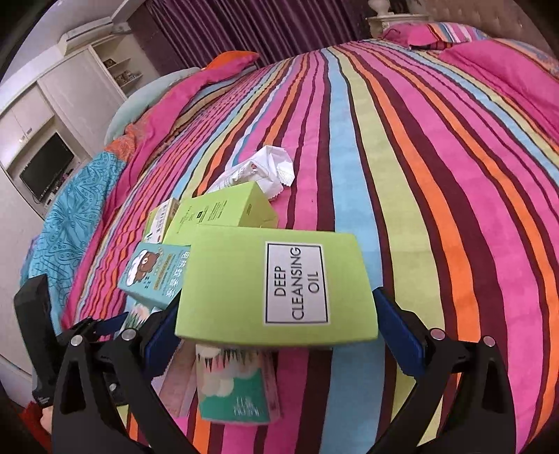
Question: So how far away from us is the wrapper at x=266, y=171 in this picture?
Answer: I'd estimate 170 millimeters.

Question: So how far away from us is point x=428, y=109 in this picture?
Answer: I'd estimate 204 millimeters.

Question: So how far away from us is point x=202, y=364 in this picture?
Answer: I'd estimate 111 millimeters.

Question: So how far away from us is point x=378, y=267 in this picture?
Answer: I'd estimate 129 millimeters.

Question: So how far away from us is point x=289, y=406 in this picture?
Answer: I'd estimate 97 millimeters.

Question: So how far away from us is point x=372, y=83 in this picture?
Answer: I'd estimate 304 millimeters.

